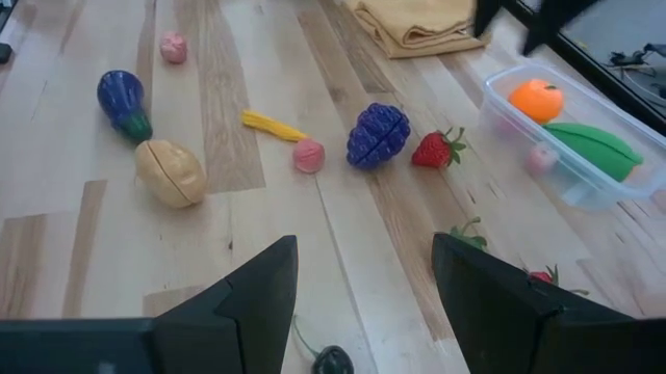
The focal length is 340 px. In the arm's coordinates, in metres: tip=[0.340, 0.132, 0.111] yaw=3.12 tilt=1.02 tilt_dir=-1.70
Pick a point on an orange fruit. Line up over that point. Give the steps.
Orange fruit: pixel (536, 101)
Where the gripper would land: (314, 343)
Error right in the image ≈ 0.225 m
Error up in the image ≈ 0.240 m
Image right, in the arm's axes = (cos(yaw), sin(yaw)) = (cos(3.12), sin(3.12)) = (-1.000, 0.022)
Image up, in the arm's axes = (-sin(yaw), cos(yaw)) = (-0.022, -1.000)
Move = error right × image right + error up × image up = 0.225 × (-1.000, 0.022) + 0.240 × (-0.022, -1.000) = (-0.230, -0.235) m
Goal = tip + move = (0.340, 0.132) + (-0.230, -0.235) = (0.110, -0.103) m
Length of the move = √((-0.230)² + (-0.235)²) = 0.329 m
Lined up before moving (within 0.02 m)? 0.329 ≥ 0.02, so no
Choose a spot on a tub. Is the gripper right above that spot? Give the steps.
Tub: pixel (583, 135)
Where the gripper would land: (314, 343)
Error right in the image ≈ 0.248 m
Error up in the image ≈ 0.185 m
Image right, in the arm's axes = (cos(yaw), sin(yaw)) = (cos(3.12), sin(3.12)) = (-1.000, 0.022)
Image up, in the arm's axes = (-sin(yaw), cos(yaw)) = (-0.022, -1.000)
Move = error right × image right + error up × image up = 0.248 × (-1.000, 0.022) + 0.185 × (-0.022, -1.000) = (-0.252, -0.180) m
Goal = tip + move = (0.340, 0.132) + (-0.252, -0.180) = (0.088, -0.048) m
Length of the move = √((-0.252)² + (-0.180)²) = 0.310 m
Lined up (within 0.02 m)? 0.310 ≥ 0.02, so no
